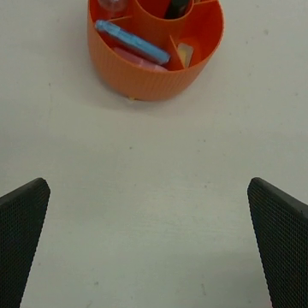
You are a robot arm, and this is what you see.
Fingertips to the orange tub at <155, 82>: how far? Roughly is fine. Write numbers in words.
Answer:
Twenty-two centimetres
